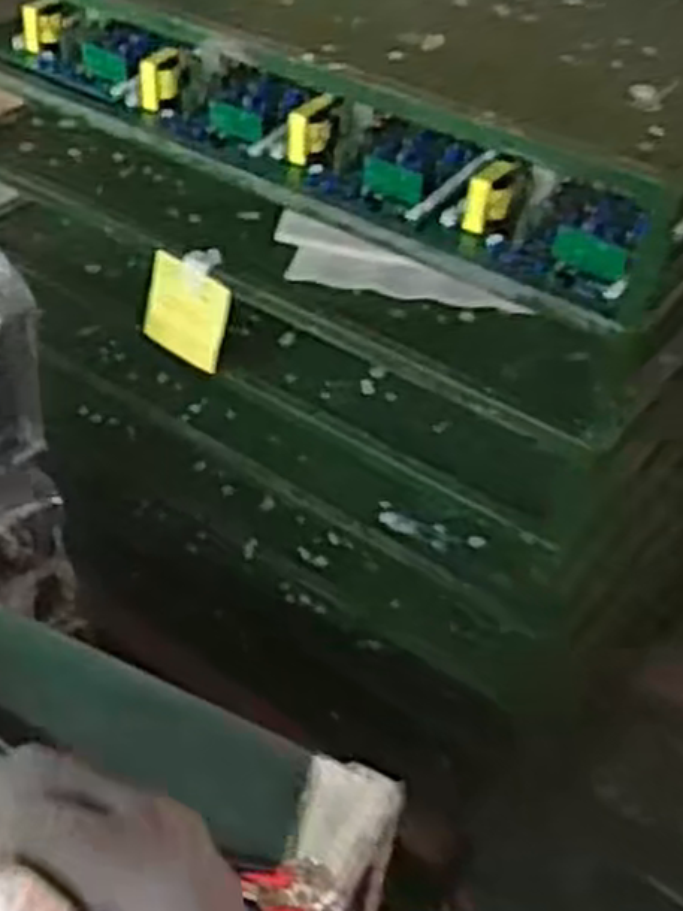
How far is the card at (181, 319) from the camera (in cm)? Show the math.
Edge pixels: (198, 262), (179, 359)
Real size ≈ 10.4 cm
Size in the image = sqrt((198 - 179)^2 + (359 - 262)^2) = 99 px
Focal length ≈ 1140 px
Distance from the camera = focal length * real size / size in the image = 1140 * 10.4 / 99 = 119.8 cm
